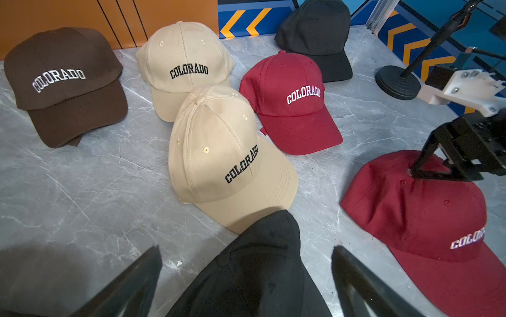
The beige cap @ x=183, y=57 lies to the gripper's left.
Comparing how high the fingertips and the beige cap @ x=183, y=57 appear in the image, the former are lower.
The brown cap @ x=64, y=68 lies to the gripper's left.
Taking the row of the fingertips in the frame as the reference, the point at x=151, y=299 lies below it.
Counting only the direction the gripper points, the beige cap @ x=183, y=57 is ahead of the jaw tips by 33 cm.
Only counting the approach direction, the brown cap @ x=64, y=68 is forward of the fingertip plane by 28 cm.
